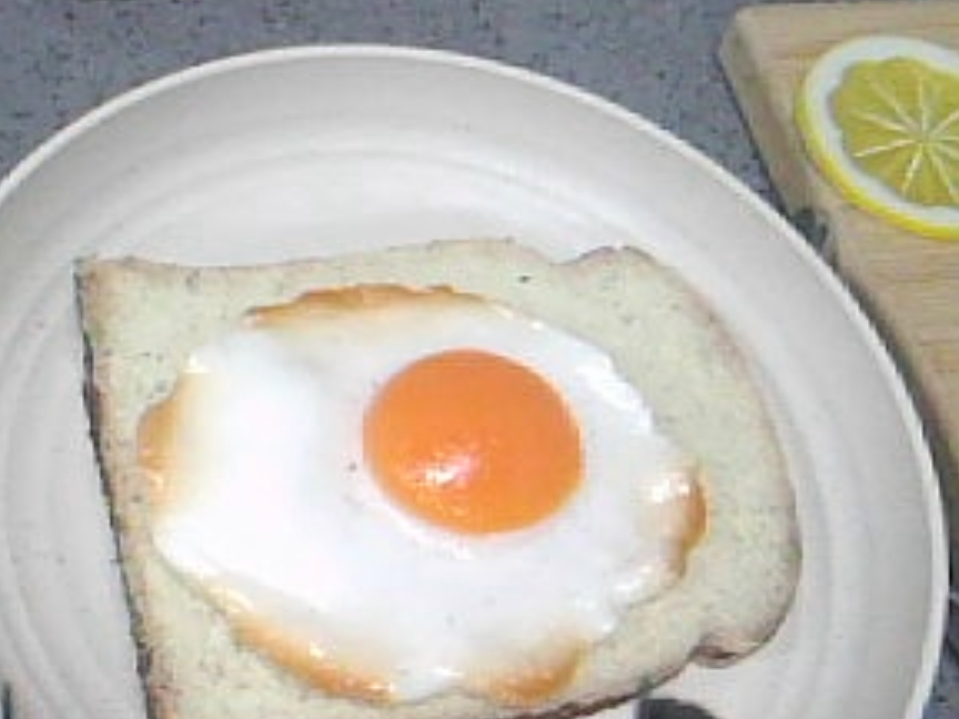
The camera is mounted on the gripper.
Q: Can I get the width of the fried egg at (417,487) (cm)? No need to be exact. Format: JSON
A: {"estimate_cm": 9}
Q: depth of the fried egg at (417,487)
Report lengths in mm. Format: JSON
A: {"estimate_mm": 299}
